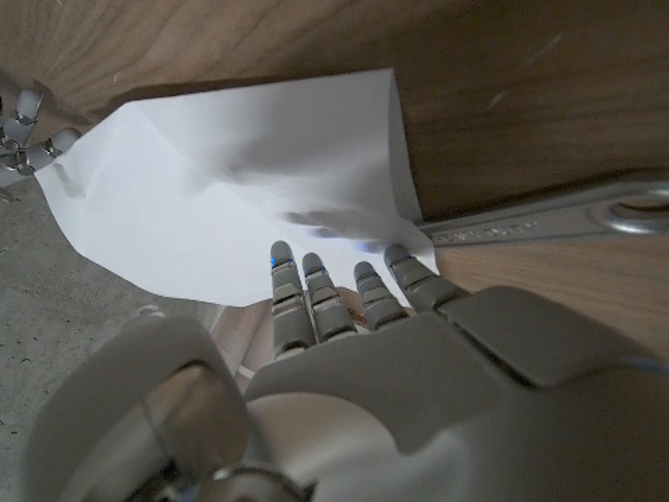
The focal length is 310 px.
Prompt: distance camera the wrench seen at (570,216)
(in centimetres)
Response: Somewhere near 11.8 cm.

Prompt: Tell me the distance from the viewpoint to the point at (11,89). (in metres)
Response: It's about 0.276 m away.

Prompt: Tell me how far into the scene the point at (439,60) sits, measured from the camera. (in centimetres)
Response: Maybe 8.9 cm.

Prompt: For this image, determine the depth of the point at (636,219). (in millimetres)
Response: About 109 mm from the camera.

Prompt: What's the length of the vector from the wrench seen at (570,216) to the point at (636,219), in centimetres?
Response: Roughly 1.5 cm.

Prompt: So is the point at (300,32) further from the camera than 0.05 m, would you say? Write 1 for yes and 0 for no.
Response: 1

